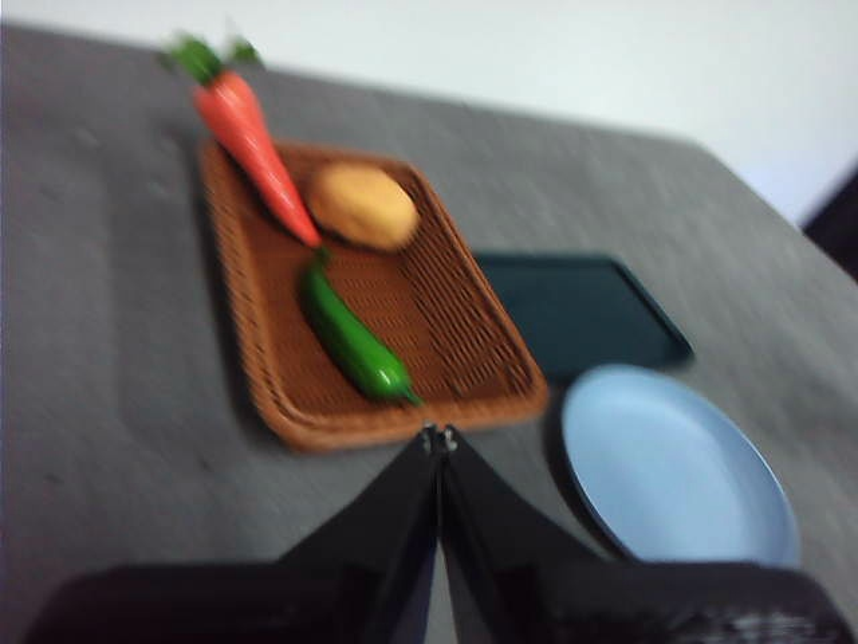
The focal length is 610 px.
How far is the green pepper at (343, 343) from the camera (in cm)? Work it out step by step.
Actual span ≈ 3.2 cm
Edge pixels: (329, 354), (366, 329)
Span in the image = sqrt((366 - 329)^2 + (354 - 329)^2) = 45 px
Depth = focal length * actual span / span in the image = 610 * 3.2 / 45 = 43.4 cm
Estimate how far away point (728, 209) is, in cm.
97.3
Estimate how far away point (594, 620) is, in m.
0.052
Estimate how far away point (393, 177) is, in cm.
54.3
